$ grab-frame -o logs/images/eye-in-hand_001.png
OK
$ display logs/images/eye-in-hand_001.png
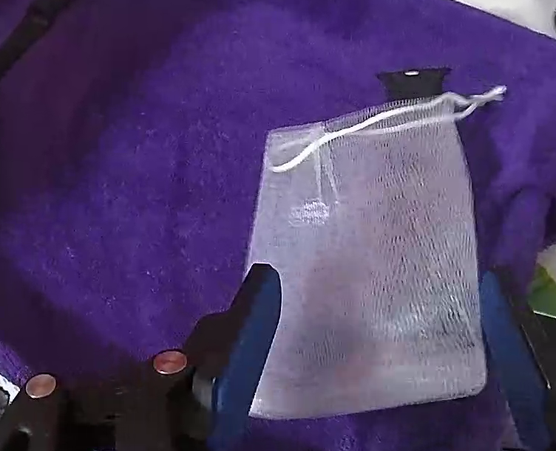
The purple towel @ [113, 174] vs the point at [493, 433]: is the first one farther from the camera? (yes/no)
yes
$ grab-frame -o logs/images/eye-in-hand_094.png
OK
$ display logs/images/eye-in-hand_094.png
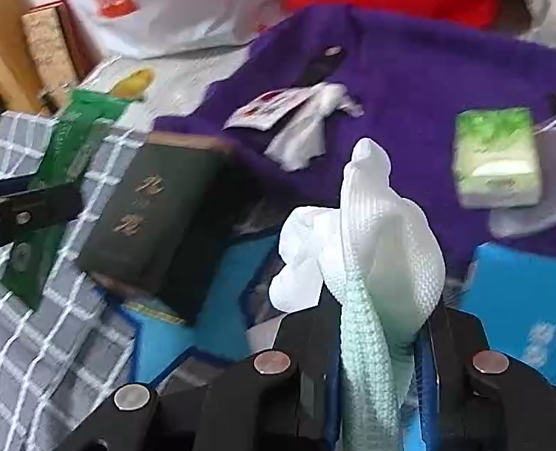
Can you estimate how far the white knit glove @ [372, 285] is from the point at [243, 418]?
44 millimetres
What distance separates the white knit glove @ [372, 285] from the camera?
99 millimetres
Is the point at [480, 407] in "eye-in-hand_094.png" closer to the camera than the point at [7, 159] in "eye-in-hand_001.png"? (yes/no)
yes
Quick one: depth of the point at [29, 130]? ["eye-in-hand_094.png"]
495 millimetres
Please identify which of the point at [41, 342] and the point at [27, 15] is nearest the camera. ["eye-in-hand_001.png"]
the point at [41, 342]
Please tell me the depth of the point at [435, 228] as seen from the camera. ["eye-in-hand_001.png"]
136 millimetres
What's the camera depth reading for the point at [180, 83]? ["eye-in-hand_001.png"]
202 millimetres
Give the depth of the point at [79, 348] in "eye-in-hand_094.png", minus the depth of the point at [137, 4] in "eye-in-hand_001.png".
93 millimetres
